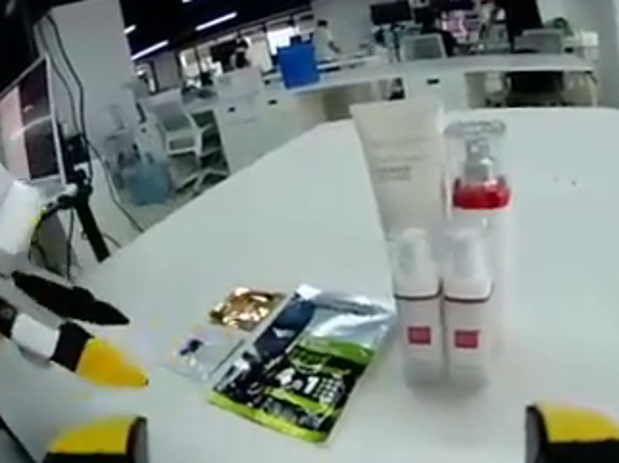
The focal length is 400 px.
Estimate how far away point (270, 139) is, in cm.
286.2
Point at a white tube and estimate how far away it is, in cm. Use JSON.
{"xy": [400, 133], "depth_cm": 24.8}
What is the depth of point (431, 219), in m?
0.262
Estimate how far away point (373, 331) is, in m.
0.336
